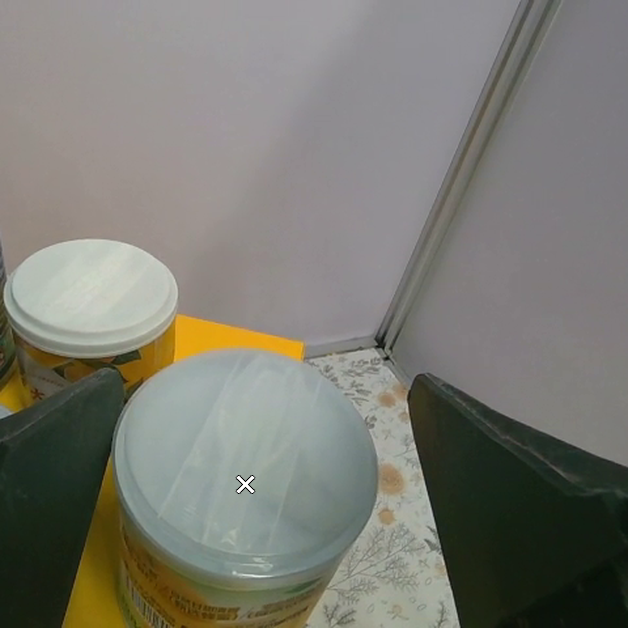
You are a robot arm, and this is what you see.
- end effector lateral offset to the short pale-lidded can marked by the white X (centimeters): left 0.3
